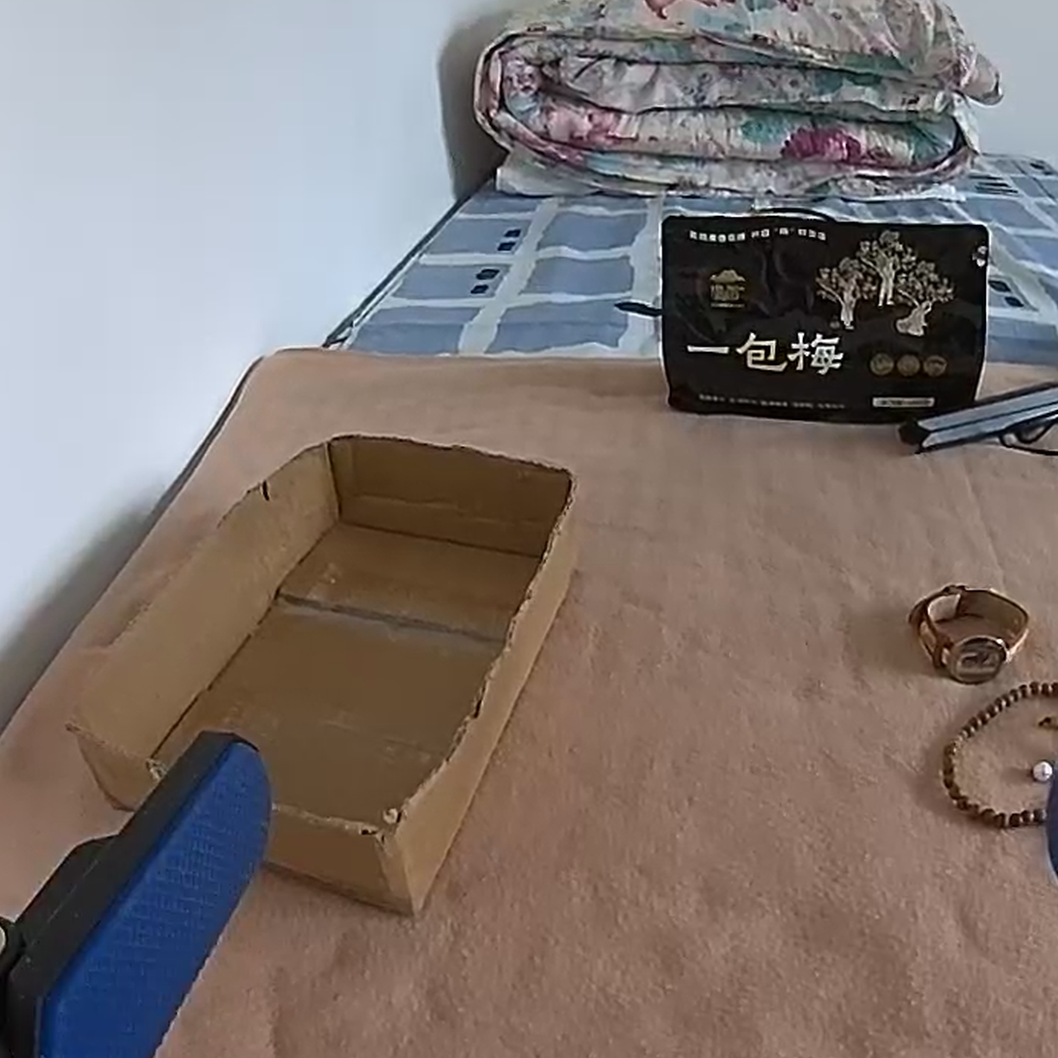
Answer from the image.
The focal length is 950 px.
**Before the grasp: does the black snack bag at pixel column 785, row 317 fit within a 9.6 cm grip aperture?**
No.

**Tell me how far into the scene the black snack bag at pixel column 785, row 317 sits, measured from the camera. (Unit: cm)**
~66.5 cm.

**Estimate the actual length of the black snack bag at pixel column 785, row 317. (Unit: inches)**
~9.2 in.

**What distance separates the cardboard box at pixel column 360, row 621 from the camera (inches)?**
~19.3 in.

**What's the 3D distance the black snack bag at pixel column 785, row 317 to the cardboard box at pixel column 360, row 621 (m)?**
~0.363 m.

